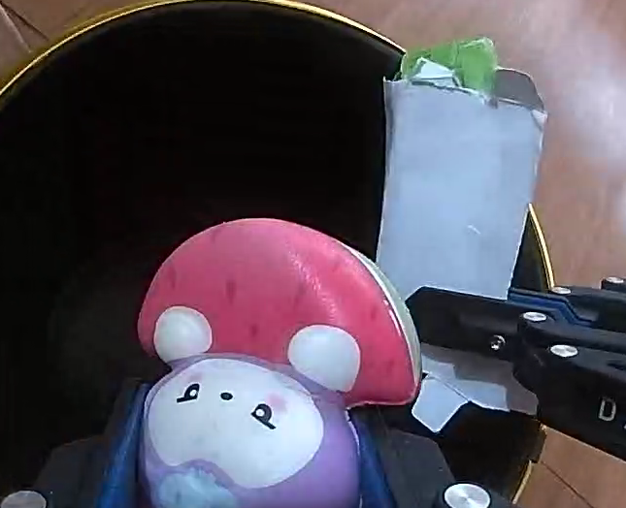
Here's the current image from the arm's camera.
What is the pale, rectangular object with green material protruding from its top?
An open white box

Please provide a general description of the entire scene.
A gripper at the bottom of the view holds a purple and white toy with a red, watermelon-like top above a round black container with a gold rim. To the right, a second black gripper is beside a white box with green material at its top. A reddish-brown floor-like surface is visible around the container.

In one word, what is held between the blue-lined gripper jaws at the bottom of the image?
Toy

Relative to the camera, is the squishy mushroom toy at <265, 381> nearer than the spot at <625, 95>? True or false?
True

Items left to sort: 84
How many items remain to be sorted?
84 items

